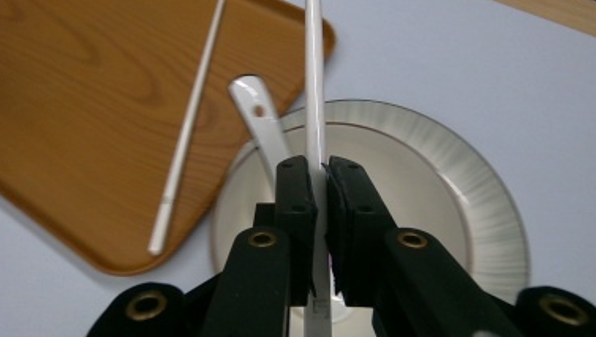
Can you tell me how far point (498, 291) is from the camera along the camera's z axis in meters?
0.193

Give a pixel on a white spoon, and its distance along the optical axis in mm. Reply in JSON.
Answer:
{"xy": [261, 125], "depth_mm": 167}

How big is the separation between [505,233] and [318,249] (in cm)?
16.2

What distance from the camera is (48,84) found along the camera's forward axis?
0.274 metres

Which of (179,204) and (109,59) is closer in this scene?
(179,204)

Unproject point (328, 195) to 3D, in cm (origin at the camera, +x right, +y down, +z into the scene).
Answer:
(0.8, 0.7, 9.6)

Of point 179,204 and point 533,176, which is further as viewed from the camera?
point 533,176

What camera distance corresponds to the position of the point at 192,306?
0.207ft

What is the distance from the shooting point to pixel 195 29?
0.310 metres

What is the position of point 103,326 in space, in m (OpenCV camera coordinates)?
(-0.031, 0.025, 0.053)

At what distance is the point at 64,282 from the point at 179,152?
0.358ft

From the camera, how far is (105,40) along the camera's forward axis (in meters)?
0.300

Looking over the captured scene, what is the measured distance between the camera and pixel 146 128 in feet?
0.843

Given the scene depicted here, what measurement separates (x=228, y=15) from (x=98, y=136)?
16.1 cm

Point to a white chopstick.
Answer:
(315,78)

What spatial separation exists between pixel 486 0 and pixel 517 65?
0.282 feet

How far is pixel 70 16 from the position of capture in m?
0.312

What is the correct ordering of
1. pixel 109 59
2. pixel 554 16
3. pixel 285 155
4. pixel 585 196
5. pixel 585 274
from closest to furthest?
pixel 285 155
pixel 585 274
pixel 585 196
pixel 109 59
pixel 554 16

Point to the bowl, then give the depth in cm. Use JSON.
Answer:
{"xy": [459, 212], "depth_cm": 15.9}

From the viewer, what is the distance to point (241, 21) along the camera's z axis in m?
0.316
